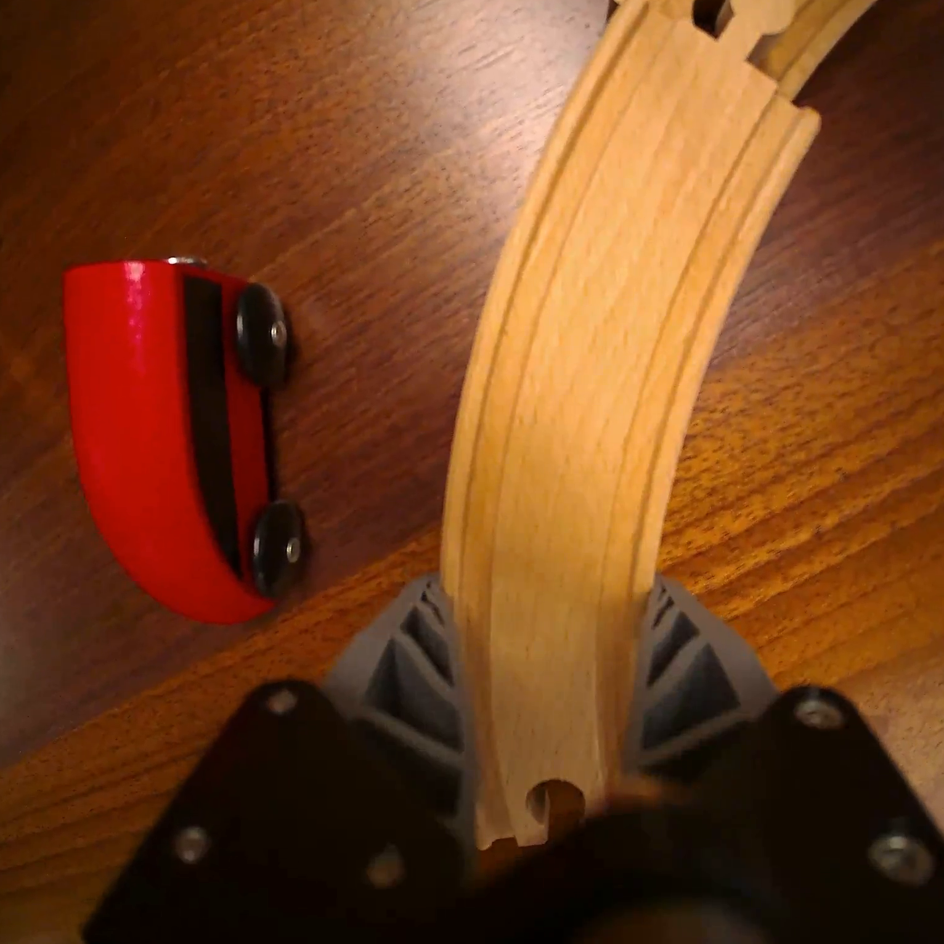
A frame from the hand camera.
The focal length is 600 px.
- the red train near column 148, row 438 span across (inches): 1.4
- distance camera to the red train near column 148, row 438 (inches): 3.5
